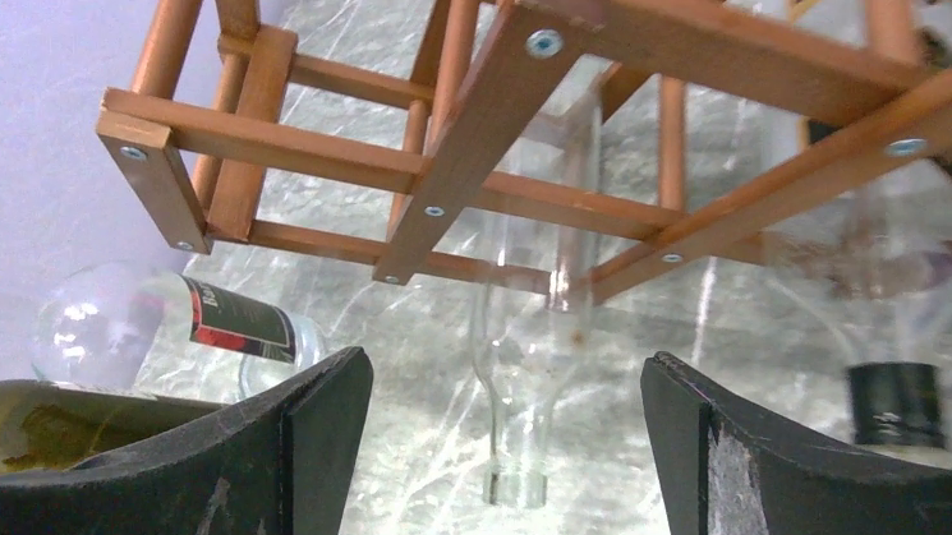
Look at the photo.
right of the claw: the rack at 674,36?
yes
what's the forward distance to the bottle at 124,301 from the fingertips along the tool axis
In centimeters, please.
12.2 centimeters
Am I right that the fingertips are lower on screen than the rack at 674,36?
yes
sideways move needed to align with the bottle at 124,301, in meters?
0.231 meters to the left
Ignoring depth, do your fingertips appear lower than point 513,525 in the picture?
no
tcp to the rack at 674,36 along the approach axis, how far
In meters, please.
0.046 meters
